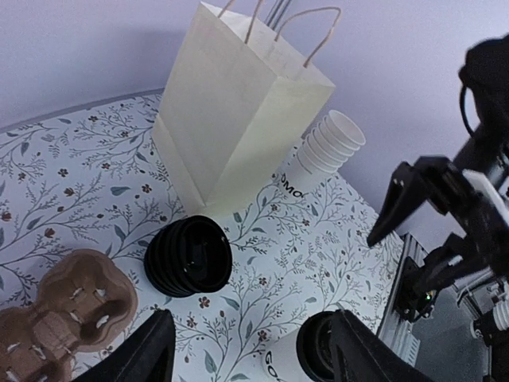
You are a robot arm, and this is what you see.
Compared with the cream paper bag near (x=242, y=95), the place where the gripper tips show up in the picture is lower.
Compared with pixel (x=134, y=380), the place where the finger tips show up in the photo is higher.
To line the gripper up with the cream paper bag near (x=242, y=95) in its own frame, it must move 5.5 cm up.
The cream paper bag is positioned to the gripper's left.
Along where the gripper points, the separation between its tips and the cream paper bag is 23.2 cm.
